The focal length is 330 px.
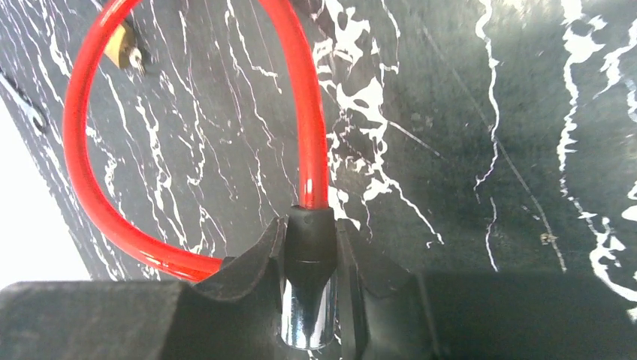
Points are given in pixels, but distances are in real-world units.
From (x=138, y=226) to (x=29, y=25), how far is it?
0.833 feet

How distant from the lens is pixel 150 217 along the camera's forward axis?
365mm

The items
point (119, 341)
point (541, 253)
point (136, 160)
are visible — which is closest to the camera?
point (119, 341)

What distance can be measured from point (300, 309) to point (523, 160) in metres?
0.118

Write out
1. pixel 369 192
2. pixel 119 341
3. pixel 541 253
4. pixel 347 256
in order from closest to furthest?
pixel 119 341
pixel 347 256
pixel 541 253
pixel 369 192

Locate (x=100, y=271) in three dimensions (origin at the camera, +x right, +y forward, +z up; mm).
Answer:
(-368, 543, -148)

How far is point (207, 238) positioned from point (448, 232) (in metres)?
0.225

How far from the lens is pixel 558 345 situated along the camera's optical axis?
3.4 cm

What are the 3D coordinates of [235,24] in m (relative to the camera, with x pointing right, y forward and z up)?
(-0.053, 0.204, 0.100)

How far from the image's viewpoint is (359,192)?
197 mm

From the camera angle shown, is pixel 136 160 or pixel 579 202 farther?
pixel 136 160

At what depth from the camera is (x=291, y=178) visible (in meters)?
0.225

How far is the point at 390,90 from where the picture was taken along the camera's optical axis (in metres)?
0.165

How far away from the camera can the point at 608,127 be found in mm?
124

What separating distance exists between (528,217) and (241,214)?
20.1 cm

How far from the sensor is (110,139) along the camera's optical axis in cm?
35.1

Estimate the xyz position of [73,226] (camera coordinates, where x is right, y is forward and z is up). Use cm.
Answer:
(-40.7, 53.5, -7.2)

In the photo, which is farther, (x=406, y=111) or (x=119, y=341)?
(x=406, y=111)

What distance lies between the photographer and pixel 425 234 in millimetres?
183

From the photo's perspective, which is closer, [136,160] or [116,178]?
[136,160]

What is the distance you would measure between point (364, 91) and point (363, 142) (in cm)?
2.8

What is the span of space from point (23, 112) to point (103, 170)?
207 millimetres

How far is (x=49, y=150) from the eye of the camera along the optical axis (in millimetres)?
468
